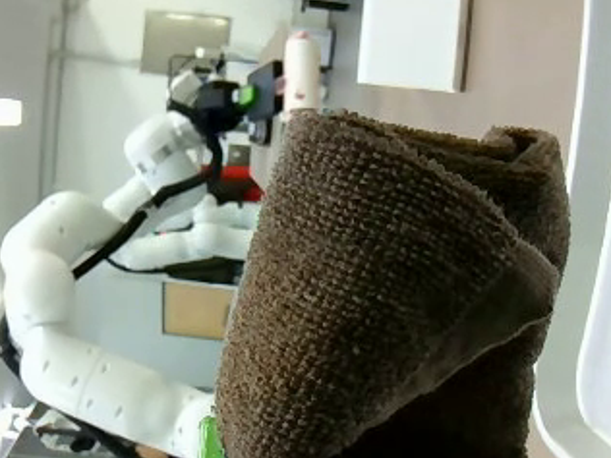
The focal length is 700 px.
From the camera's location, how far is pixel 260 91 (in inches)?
43.29

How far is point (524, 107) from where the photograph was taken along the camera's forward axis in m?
0.55

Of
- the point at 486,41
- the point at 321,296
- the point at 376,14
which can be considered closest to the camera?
the point at 321,296

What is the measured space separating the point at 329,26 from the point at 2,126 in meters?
2.96

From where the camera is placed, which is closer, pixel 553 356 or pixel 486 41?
pixel 553 356

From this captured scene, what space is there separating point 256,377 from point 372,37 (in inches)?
25.81

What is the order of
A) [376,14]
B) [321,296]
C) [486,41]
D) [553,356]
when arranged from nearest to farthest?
[321,296], [553,356], [486,41], [376,14]

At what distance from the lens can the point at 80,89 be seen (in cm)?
593.0

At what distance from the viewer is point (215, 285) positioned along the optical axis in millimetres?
3317

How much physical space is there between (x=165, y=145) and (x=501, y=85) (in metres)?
0.74

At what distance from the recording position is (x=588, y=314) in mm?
412

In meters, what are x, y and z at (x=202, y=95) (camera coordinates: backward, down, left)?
(-1.178, -0.227, 0.173)

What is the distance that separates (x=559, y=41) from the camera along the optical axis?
488 mm

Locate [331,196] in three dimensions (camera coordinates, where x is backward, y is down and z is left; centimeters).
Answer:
(-12.3, -0.6, -0.5)

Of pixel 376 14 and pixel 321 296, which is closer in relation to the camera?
pixel 321 296

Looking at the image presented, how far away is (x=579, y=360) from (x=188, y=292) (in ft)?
9.96

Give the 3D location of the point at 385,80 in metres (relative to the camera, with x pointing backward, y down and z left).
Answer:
(-0.723, -0.154, -0.085)

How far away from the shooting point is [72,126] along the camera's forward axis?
593.1cm

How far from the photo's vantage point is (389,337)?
0.12m

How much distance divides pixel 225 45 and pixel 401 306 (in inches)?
245.48

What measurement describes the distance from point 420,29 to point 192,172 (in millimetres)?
627

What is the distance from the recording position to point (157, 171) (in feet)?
3.97

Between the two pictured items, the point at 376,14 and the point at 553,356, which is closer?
the point at 553,356
